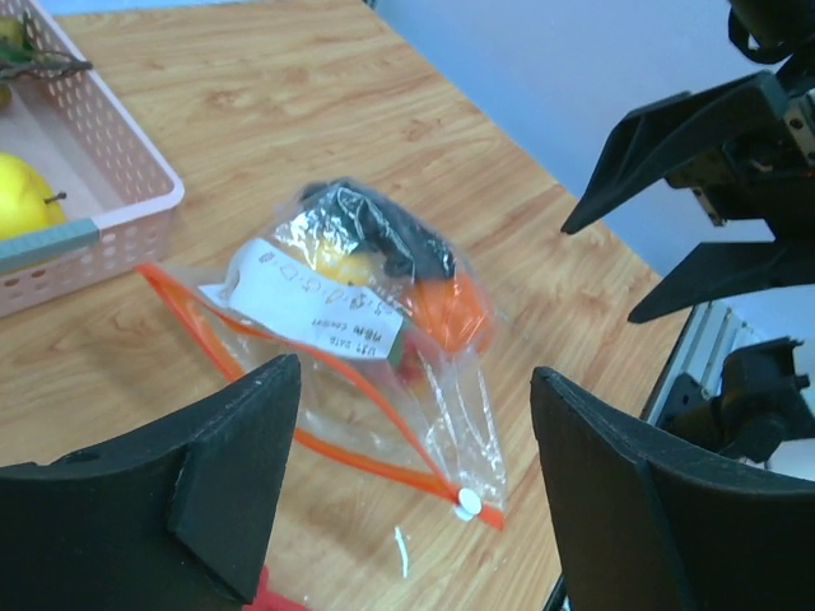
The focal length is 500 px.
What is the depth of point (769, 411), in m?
0.421
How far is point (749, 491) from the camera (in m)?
0.055
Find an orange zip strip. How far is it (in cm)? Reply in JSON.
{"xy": [182, 302], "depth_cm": 27.9}
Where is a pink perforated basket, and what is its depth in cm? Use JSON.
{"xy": [69, 126], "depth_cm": 41.9}
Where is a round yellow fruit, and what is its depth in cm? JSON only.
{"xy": [29, 206], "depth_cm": 31.1}
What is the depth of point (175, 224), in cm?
42.3
